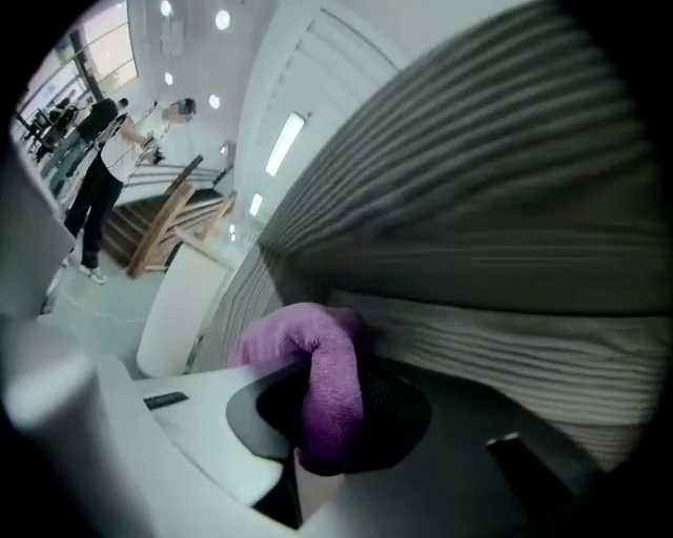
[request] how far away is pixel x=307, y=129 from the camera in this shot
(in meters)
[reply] 1.619 m
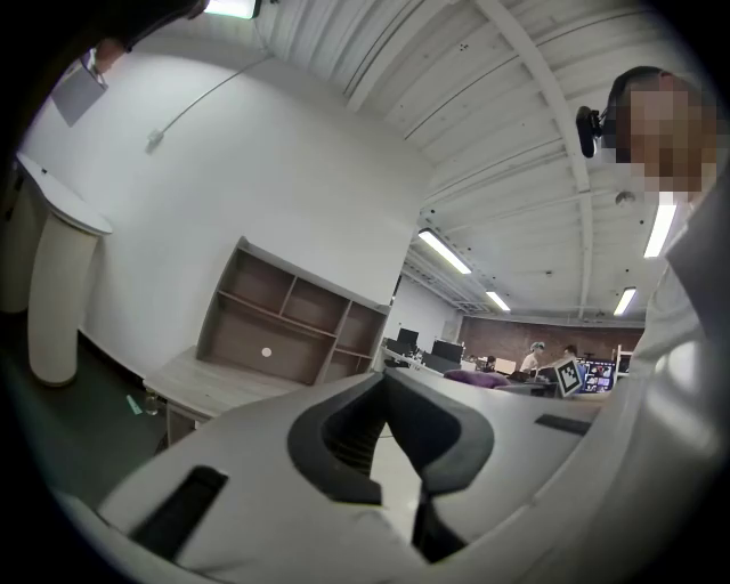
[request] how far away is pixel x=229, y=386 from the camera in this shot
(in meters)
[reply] 0.509 m
